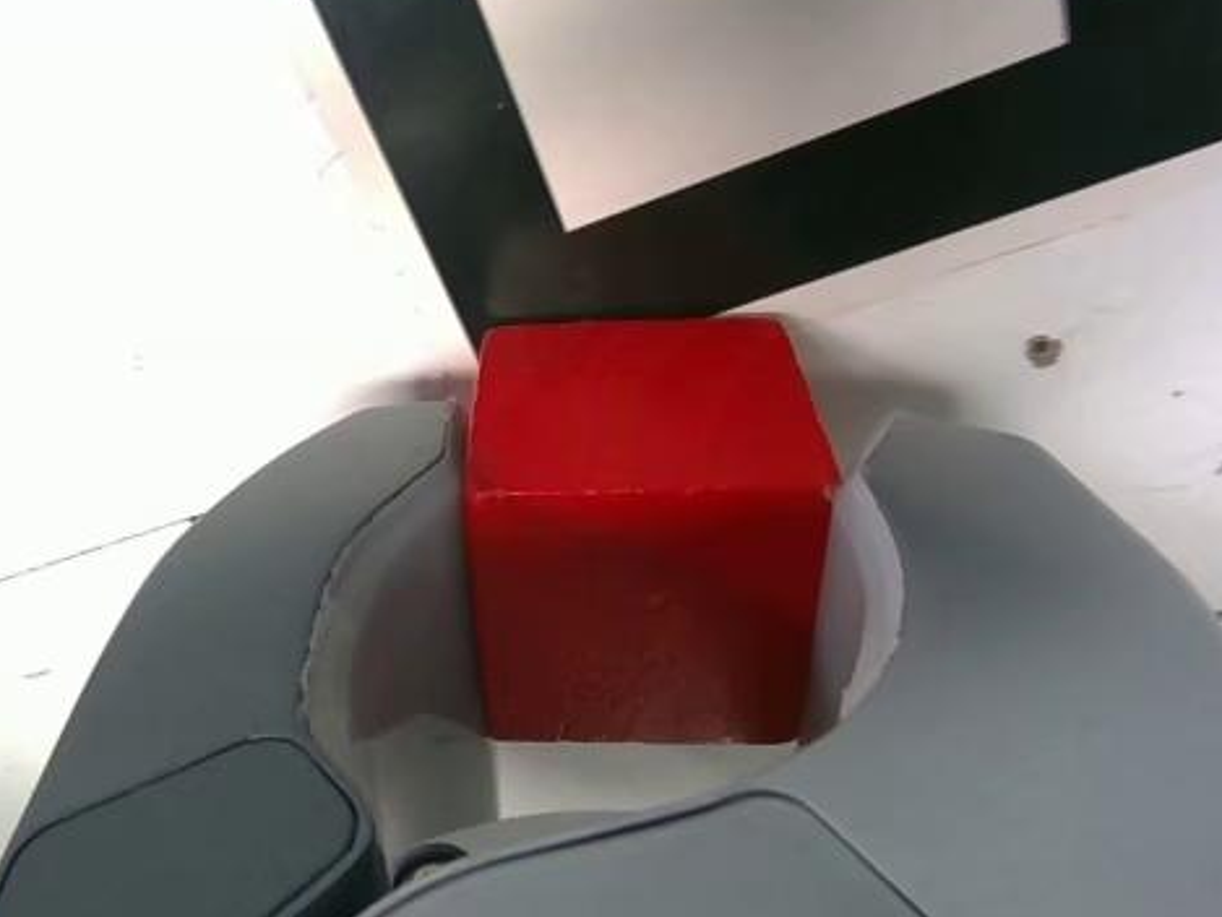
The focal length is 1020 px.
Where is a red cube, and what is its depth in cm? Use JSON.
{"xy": [647, 465], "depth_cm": 10.9}
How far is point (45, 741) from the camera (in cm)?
19.8
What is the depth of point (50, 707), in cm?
19.2
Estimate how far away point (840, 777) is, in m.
0.07
